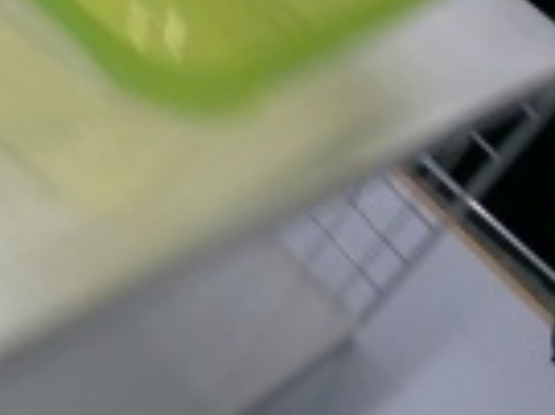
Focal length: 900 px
The surface at (540, 310) is at a depth of 0.585 m.
Weighing the surface at (409, 359) against the surface at (265, 371) for camera distance, the nearer is the surface at (265, 371).
The segment joining the surface at (63, 384) and the surface at (409, 359) has a length of 0.205 m.
Measured in 3D, the distance from the surface at (88, 380) to the surface at (244, 359) is 0.083 m.
The z-distance from the camera to the surface at (71, 351) is 0.391 m.
The surface at (63, 384) lies at roughly 0.378 m from the camera.
